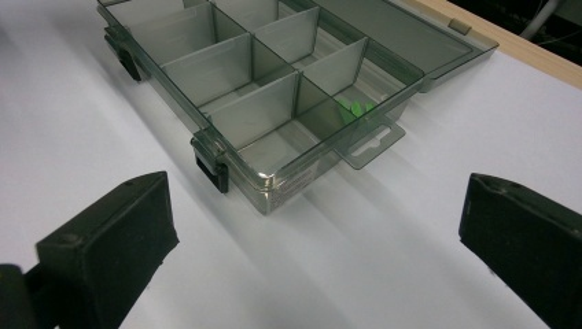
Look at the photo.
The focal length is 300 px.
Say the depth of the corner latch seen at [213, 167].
Close to 151 mm.
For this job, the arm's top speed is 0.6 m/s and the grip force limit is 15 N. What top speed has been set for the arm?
The arm's top speed is set to 0.6 m/s.
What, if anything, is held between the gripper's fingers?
Nothing; the gripper is empty.
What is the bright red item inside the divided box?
It's bright green, not red.
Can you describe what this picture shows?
An open, see-through grey plastic box with dividers sits on a white surface, with two dark gripper fingers in the foreground.
